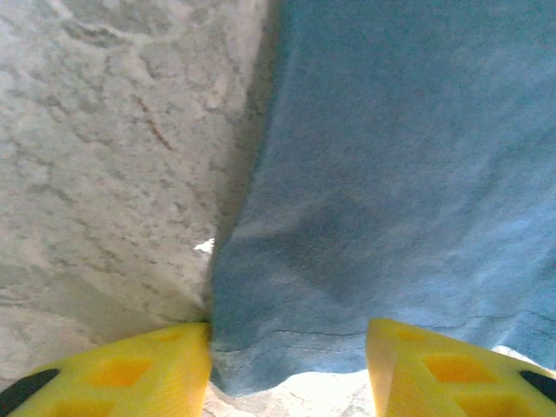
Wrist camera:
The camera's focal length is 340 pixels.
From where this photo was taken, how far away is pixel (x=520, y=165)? 3.8 inches
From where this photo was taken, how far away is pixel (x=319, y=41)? 2.5 inches
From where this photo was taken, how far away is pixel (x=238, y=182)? 2.8 inches
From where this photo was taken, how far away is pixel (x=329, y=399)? 5.0 inches
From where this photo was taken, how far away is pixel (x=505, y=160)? 3.6 inches
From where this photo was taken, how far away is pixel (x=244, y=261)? 3.2 inches
